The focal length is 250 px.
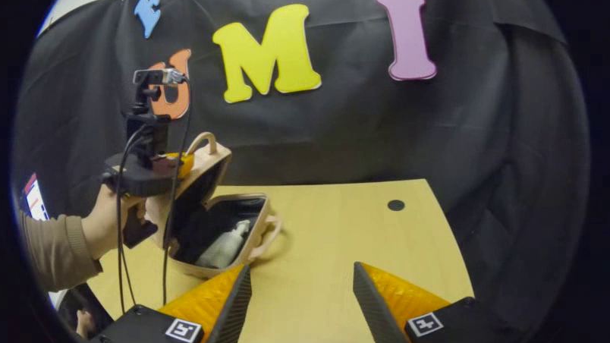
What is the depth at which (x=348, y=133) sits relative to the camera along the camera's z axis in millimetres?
812

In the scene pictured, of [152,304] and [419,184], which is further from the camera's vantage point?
[419,184]

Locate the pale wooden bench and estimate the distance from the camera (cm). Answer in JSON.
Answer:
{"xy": [336, 240], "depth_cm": 64.6}

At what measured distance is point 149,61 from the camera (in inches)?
33.57

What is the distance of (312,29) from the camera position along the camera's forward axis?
2.207 ft

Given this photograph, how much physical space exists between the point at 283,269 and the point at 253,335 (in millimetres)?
216

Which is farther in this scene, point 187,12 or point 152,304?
point 187,12

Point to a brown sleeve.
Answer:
(53, 252)

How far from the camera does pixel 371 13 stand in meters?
0.609

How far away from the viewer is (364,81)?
0.715 m

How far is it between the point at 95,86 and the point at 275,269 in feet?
4.504

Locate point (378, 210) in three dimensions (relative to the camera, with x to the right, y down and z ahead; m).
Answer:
(0.226, 0.133, 0.733)

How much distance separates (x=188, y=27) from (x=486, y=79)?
1111 mm

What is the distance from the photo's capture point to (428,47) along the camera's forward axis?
628 mm

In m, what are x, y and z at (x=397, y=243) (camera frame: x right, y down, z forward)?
(0.242, 0.207, 0.589)

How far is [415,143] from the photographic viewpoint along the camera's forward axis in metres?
0.782

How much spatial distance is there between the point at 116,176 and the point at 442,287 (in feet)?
2.094

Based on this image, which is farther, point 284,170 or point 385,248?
point 284,170

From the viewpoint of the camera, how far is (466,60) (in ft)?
2.018
